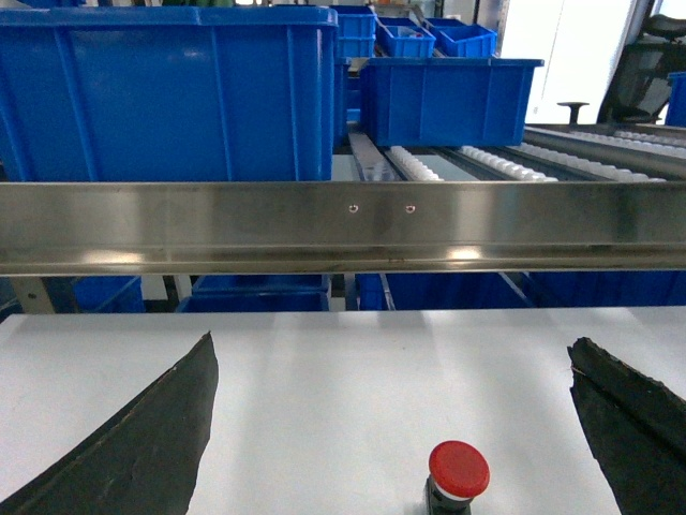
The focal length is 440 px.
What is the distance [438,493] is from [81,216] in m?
0.399

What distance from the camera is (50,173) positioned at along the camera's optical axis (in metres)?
0.425

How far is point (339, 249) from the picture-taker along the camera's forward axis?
1.460 ft

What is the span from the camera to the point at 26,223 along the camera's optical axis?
1.381 ft

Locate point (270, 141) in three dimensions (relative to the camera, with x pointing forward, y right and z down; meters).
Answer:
(0.401, -0.075, -0.116)

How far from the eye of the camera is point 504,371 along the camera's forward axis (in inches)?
17.37

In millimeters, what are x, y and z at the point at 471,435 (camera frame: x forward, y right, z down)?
(374, 104, 148)

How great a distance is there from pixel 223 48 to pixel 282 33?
5.3cm

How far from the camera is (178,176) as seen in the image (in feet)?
1.381

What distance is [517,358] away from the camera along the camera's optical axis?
0.458m

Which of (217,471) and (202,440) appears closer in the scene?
(202,440)

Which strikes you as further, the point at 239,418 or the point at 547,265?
the point at 547,265

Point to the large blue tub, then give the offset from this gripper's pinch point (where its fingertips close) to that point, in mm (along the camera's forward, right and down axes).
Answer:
(170, 91), offset (289, -172, -180)

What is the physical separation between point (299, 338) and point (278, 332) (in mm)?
28

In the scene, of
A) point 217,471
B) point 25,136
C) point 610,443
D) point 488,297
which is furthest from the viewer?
point 488,297

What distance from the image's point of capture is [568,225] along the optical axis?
1.442 feet

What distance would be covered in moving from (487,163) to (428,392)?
19.34 inches

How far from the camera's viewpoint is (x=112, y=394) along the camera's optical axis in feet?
1.355
